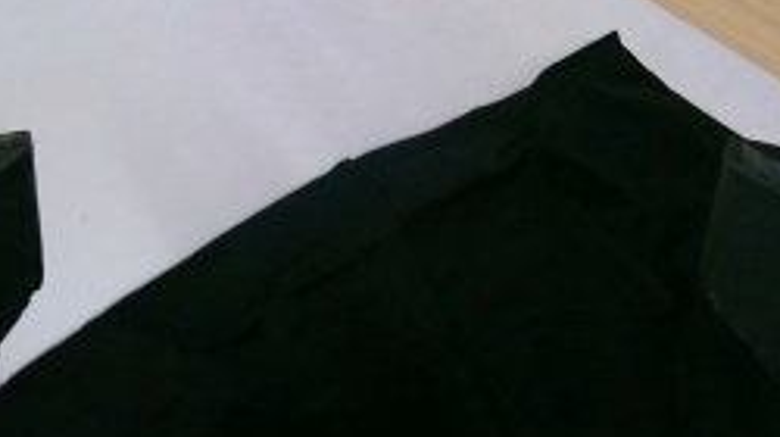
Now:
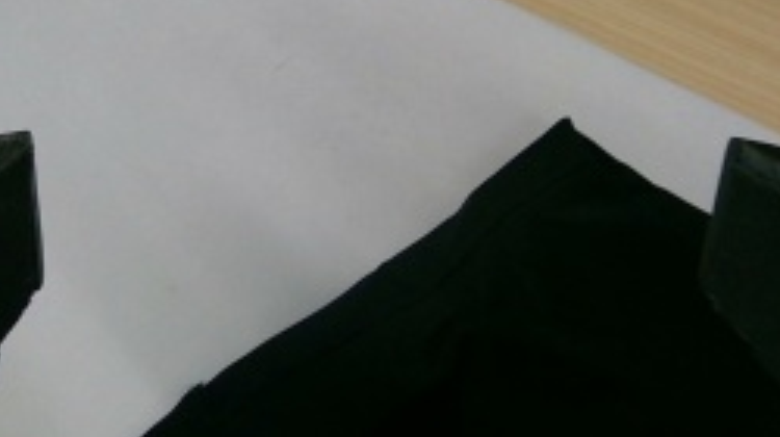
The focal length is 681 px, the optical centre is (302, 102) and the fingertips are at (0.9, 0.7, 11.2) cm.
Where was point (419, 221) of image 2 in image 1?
[485, 94]
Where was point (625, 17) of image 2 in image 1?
out of view
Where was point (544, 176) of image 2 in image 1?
[589, 66]
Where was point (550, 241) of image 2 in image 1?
[588, 105]
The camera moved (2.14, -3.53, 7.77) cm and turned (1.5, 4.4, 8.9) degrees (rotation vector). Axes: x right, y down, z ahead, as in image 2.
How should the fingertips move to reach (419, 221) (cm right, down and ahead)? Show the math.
Same point in image 1: (485, 94)
Lens distortion: small
With the camera's turn undone = (485, 94) rotated by (-1.5, -4.4, -8.9) degrees = (428, 88)
Disparity in y = 88 - 221 = -133 px
Pixels from centre = 88 - 102 = -14 px
Depth = (focal length * move down - pixels from centre * move ahead) / disparity = (681 * (-3.53) - (-14) * 7.77) / (-133) = (-2403.93 - (-108.78)) / (-133) = -2295.15 / (-133) = 17.3 cm
Right of the camera = (x - centre x) * depth / focal length = (419 - 302) * 17.3 / 681 = 3.0 cm
Down from the camera = (y - centre y) * depth / focal length = (221 - 102) * 17.3 / 681 = 3.0 cm
From the fingertips = (right, down, depth) - fingertips = (3.0, 3.0, 17.3) - (0.9, 0.7, 11.2) = (2.1, 2.3, 6.1) cm
Between the fingers? no
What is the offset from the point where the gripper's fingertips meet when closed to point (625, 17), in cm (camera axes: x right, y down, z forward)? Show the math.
Same point in image 1: out of view, so can't triangulate
Depth by eye ~ 22.8 cm
Right of the camera = (x - centre x) * depth / focal length = (625 - 302) * 22.8 / 681 = 10.8 cm
Down from the camera = (y - centre y) * depth / focal length = (17 - 102) * 22.8 / 681 = -2.8 cm
From the fingertips = (right, down, depth) - fingertips = (10.8, -2.8, 22.8) - (0.9, 0.7, 11.2) = (9.9, -3.5, 11.6) cm
Between the fingers? no
